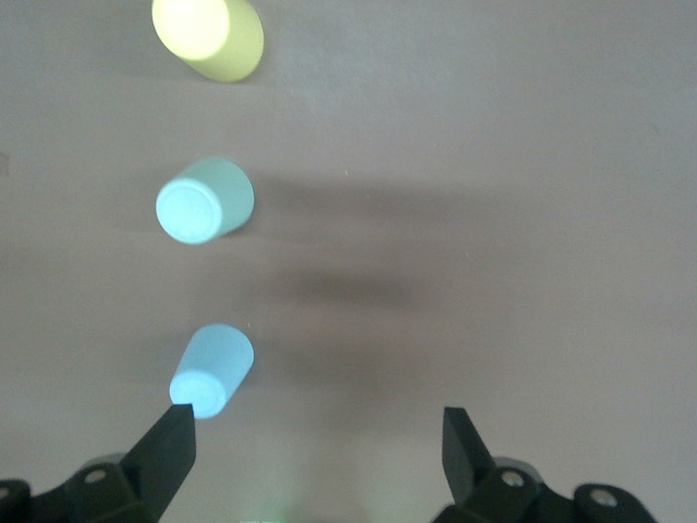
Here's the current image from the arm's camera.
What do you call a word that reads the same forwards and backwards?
A word that reads the same in both directions is called a palindrome.
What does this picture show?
Three upside-down cup-like objects, one yellow-green and two in shades of blue, stand in a column on a plain grey surface, with black gripper fingers at the bottom edge.
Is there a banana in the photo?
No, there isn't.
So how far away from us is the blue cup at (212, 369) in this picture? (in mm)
Approximately 412 millimeters.
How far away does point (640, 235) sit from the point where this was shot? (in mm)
Approximately 444 millimeters.
